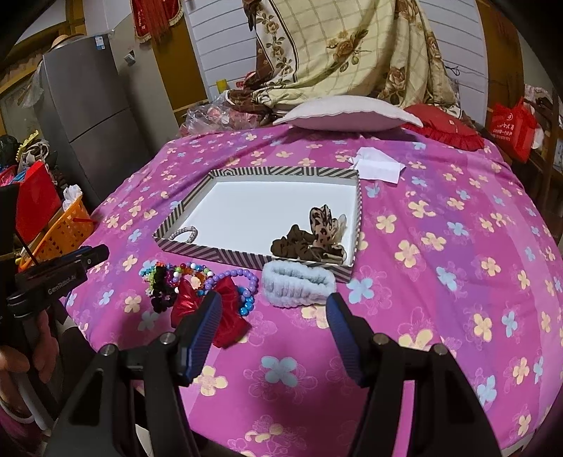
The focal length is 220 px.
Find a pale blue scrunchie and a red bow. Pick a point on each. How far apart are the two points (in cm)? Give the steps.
Pale blue scrunchie: at (299, 283), depth ~ 22.0 cm
Red bow: at (230, 319), depth ~ 22.6 cm
Offset in the image plane ~ 8.7 cm
Depth offset = 22.6 - 22.0 = 0.6 cm
Total distance = sqrt(offset in the image plane**2 + depth offset**2) = sqrt(8.7**2 + 0.6**2) = 8.7 cm
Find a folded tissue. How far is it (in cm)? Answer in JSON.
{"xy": [379, 165], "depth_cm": 39.7}
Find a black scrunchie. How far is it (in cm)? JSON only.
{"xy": [161, 288], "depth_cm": 28.8}
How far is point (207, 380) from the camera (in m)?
0.198
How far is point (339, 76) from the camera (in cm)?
73.4
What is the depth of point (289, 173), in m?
0.424
